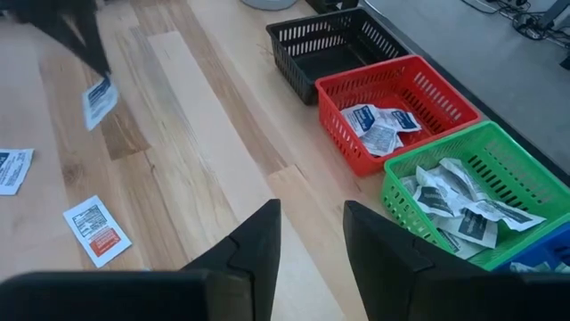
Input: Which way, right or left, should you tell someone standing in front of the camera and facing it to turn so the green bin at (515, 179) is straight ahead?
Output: Left.
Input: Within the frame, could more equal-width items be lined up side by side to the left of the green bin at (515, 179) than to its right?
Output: Yes.
